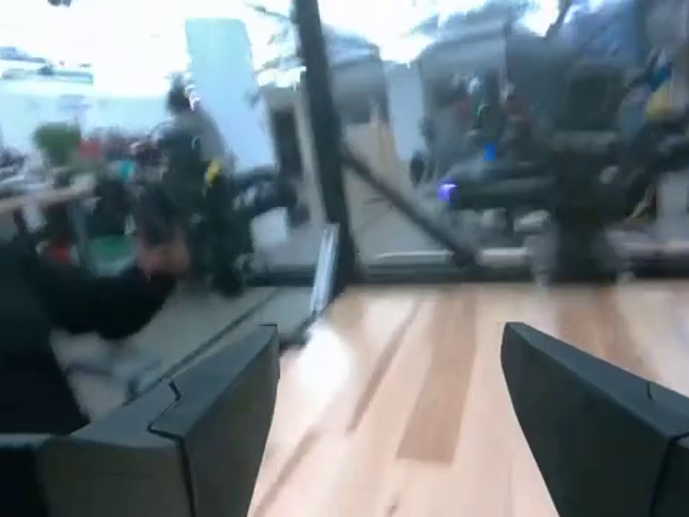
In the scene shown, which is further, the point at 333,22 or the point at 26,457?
the point at 333,22

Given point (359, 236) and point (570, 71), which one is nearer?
point (570, 71)

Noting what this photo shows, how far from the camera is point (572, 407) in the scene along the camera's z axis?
0.079 metres

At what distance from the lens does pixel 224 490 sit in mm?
73

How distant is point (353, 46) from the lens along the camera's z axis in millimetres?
757

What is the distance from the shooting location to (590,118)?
19.57 inches

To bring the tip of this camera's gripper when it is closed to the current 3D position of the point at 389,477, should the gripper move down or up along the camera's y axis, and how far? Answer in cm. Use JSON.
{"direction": "down", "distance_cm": 14.8}

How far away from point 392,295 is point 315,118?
0.298m

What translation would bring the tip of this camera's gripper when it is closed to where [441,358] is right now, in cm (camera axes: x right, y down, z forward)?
(9.6, 9.2, 40.7)

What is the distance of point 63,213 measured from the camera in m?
3.208

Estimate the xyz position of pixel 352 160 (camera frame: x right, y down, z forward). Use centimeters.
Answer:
(1.2, -15.4, 72.9)

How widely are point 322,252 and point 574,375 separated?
682mm

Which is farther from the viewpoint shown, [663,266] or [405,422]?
[663,266]

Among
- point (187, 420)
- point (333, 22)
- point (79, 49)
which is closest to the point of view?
point (187, 420)

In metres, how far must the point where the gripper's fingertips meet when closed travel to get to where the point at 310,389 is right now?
0.402

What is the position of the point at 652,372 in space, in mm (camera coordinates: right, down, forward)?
(287, 107, 429)

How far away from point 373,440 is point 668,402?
1.173ft

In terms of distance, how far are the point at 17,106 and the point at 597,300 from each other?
11.799 ft

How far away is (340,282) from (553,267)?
0.332m

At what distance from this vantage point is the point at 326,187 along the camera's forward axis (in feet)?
2.447

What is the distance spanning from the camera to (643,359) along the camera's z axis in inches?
17.76

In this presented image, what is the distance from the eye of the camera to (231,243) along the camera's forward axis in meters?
0.883

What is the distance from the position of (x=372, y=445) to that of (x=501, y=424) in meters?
0.111

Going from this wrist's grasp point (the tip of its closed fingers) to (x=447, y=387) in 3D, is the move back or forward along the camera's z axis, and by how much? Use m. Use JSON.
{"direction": "forward", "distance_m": 0.349}

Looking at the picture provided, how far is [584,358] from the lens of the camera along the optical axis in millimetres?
85

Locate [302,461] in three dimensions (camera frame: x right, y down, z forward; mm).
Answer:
(-35, 168, 385)

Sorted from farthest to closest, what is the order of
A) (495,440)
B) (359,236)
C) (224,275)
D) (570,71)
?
(224,275) → (359,236) → (570,71) → (495,440)
